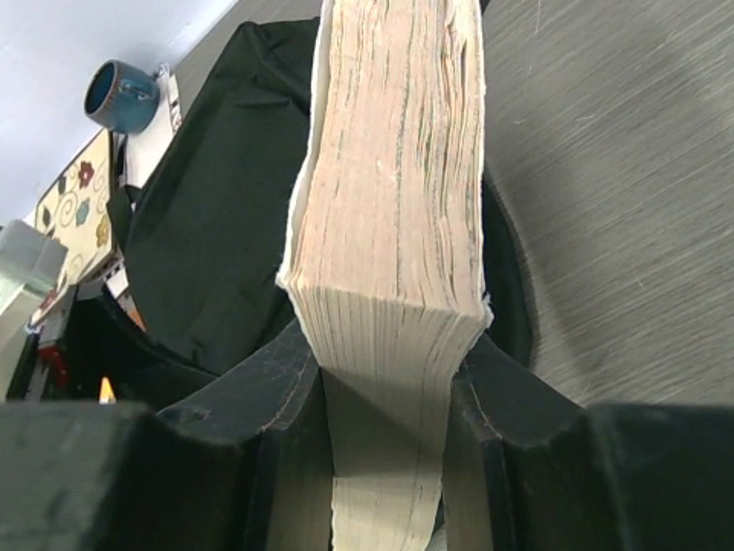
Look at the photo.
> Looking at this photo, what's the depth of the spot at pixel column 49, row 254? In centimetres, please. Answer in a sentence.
The camera is separated from the spot at pixel column 49, row 254 by 23.1 cm.
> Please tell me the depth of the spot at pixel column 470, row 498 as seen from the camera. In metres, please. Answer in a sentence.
From where the picture was taken, the spot at pixel column 470, row 498 is about 0.075 m away.
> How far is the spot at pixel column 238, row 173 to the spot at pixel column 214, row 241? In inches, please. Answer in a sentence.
In the real scene, the spot at pixel column 238, row 173 and the spot at pixel column 214, row 241 are separated by 2.4 in, point to point.
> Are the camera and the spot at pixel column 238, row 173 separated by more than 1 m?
Nope.
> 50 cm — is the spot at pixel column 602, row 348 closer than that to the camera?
Yep.
